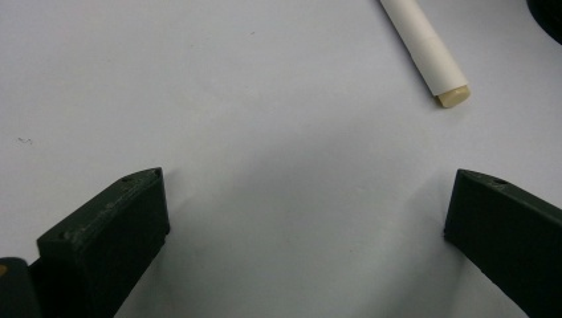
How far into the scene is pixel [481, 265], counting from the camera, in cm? 7.3 cm
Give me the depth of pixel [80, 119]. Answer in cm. 11.9 cm
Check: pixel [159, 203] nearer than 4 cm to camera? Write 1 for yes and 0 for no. 0
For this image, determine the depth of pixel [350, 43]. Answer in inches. 5.4 in
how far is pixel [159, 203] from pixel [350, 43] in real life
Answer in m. 0.110 m
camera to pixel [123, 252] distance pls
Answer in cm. 6.4 cm
